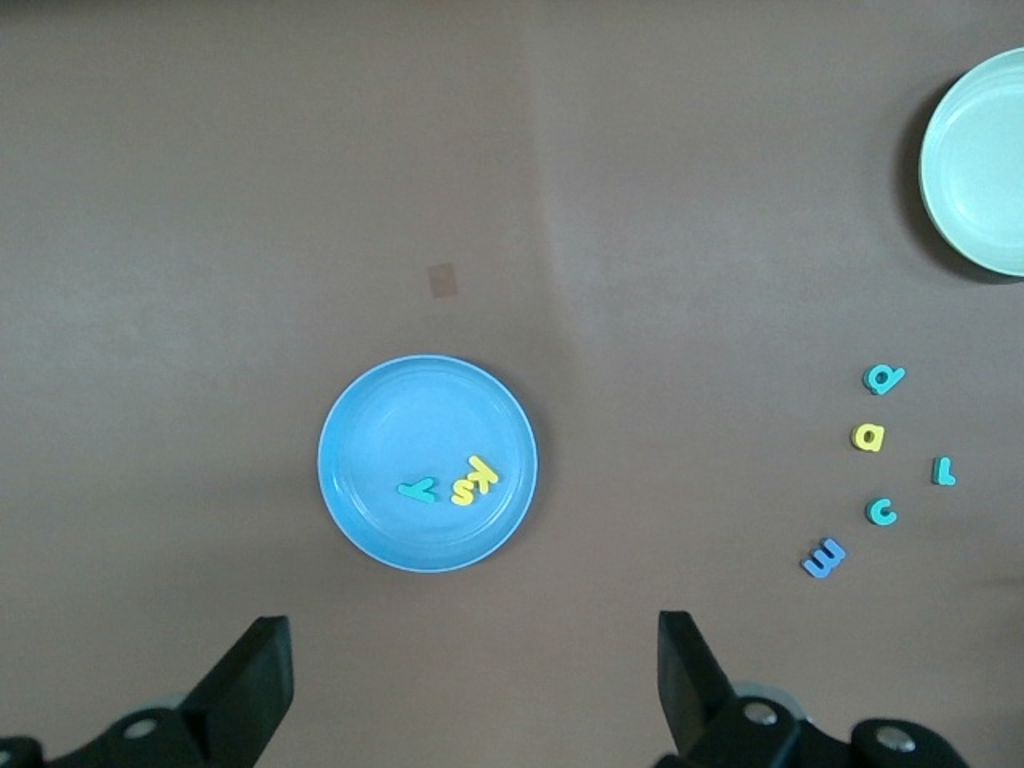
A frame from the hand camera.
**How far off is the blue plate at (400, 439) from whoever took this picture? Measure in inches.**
22.6 in

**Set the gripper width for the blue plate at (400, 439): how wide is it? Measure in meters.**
0.196 m

